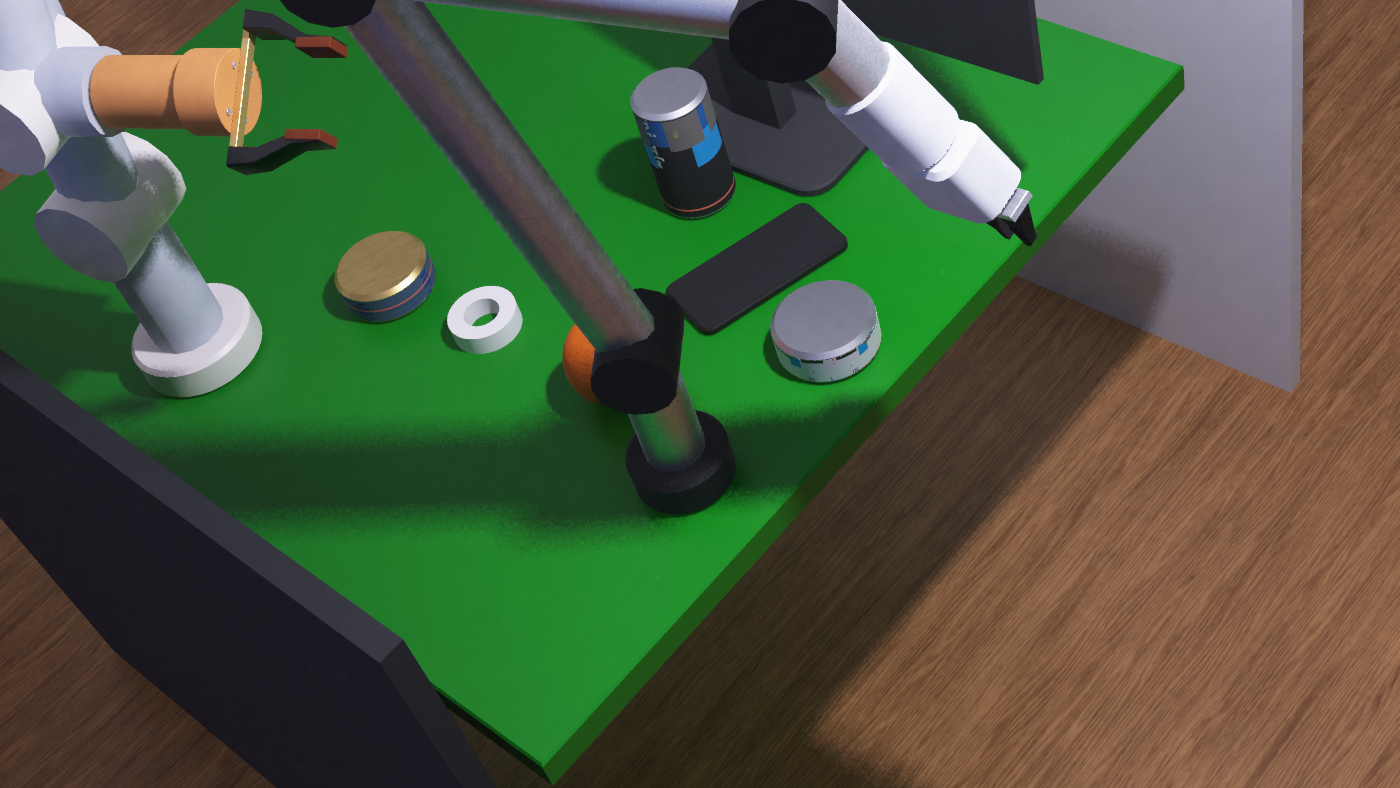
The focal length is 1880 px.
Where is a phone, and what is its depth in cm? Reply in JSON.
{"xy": [756, 268], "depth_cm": 157.4}
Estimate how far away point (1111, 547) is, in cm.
205.1
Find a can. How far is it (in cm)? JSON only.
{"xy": [826, 331], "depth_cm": 147.3}
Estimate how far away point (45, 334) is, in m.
1.75
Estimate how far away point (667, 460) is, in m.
1.41
